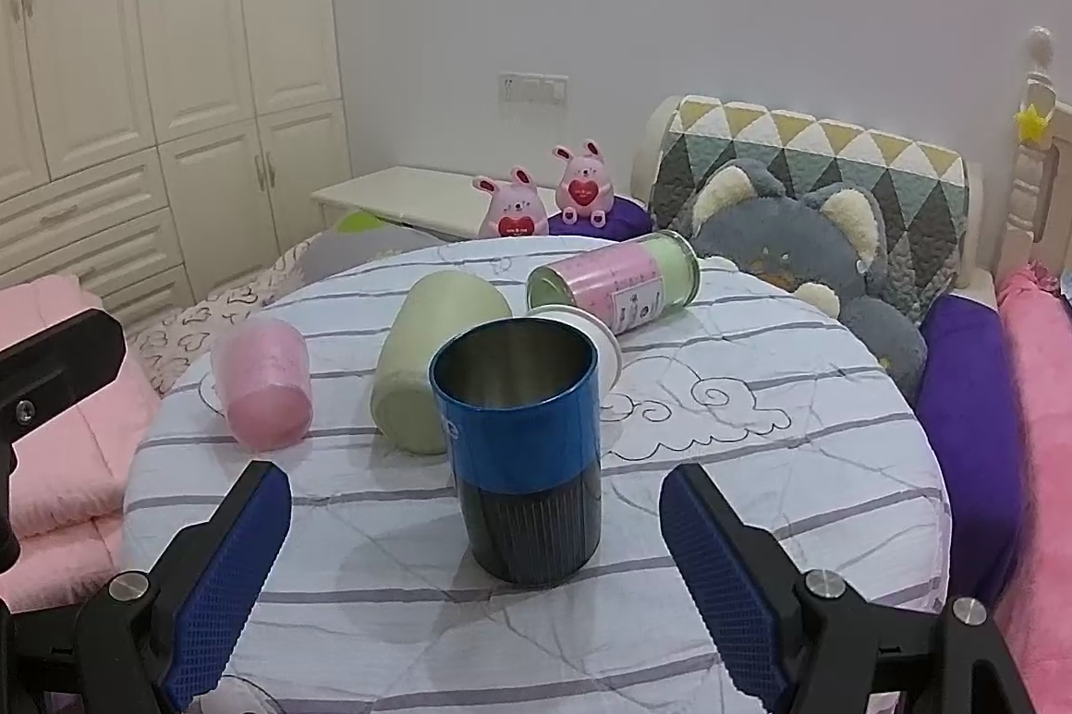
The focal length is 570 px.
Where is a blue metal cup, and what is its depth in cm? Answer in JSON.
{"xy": [516, 388], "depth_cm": 25.0}
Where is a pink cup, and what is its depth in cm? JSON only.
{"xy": [259, 362], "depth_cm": 32.9}
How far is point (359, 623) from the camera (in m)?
0.226
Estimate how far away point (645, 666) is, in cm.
19.4
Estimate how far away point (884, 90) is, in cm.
86.8
